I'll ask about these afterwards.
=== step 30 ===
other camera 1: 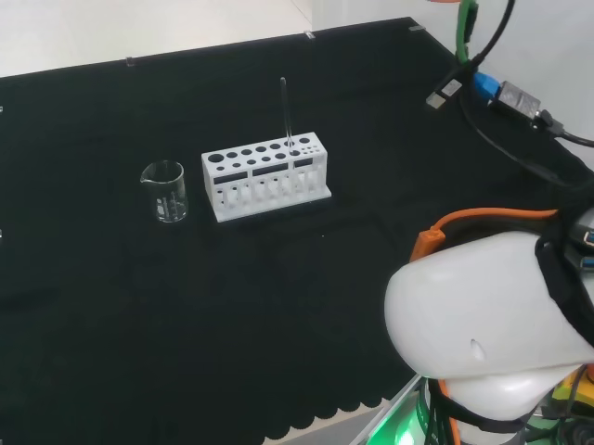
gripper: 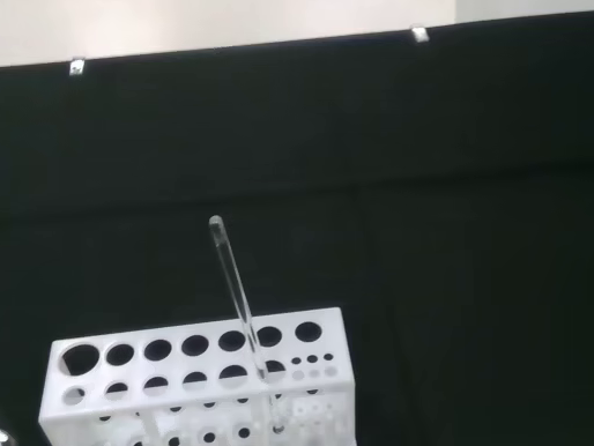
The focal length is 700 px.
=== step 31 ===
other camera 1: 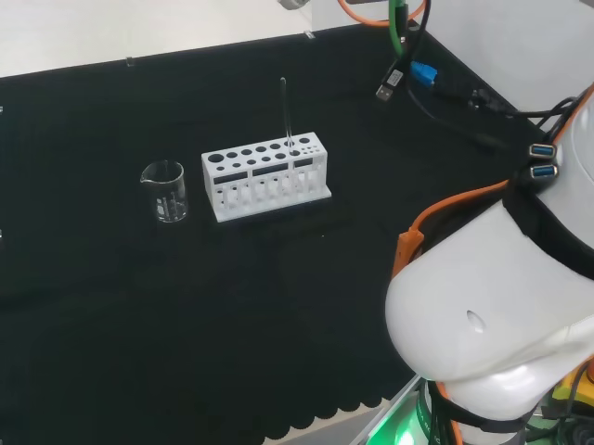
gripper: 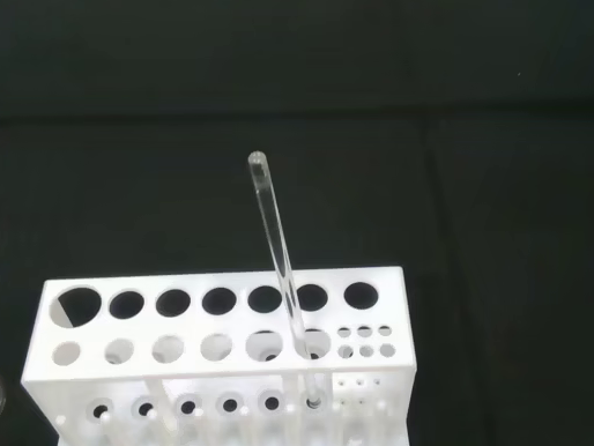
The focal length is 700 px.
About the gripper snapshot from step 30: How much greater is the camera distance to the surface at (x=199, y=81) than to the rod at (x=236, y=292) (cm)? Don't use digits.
Fifty-two centimetres
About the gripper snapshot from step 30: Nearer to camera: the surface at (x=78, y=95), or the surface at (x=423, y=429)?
The surface at (x=423, y=429)
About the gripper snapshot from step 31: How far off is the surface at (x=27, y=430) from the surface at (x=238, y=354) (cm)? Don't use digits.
Seventeen centimetres
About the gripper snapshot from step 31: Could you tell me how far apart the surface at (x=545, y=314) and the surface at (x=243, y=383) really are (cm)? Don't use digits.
Twenty-three centimetres
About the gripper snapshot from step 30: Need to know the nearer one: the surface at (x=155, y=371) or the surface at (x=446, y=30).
The surface at (x=155, y=371)
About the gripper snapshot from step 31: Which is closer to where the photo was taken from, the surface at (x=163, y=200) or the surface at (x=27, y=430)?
The surface at (x=27, y=430)
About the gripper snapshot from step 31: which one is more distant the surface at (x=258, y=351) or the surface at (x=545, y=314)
The surface at (x=545, y=314)
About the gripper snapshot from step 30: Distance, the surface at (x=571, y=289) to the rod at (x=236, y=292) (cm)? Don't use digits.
Thirty-eight centimetres
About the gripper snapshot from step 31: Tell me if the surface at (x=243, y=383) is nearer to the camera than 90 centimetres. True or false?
True
